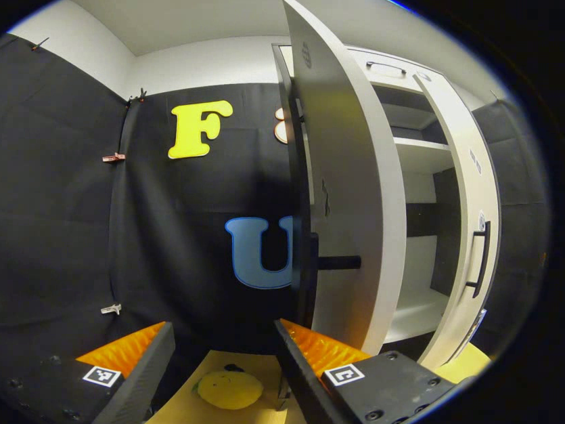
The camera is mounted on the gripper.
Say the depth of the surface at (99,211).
Approximately 24.2in
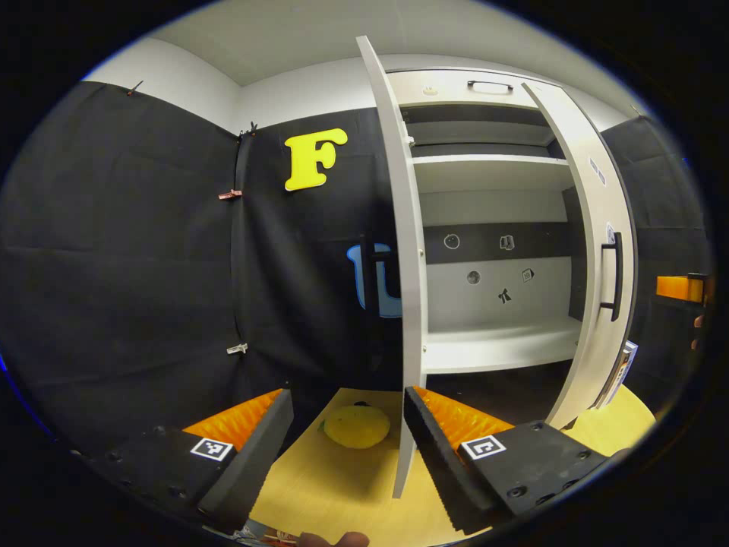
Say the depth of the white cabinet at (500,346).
Approximately 19.3in
